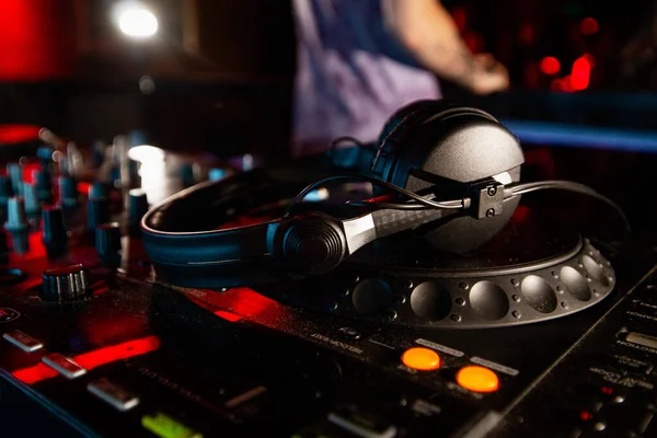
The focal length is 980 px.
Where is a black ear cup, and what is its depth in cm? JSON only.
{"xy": [448, 162], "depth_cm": 46.6}
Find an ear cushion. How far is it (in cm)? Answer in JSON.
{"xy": [407, 125], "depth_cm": 47.6}
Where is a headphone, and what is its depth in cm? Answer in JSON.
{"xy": [325, 239], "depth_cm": 43.1}
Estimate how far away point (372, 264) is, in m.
0.45
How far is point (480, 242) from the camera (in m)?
0.48
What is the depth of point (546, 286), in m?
0.45
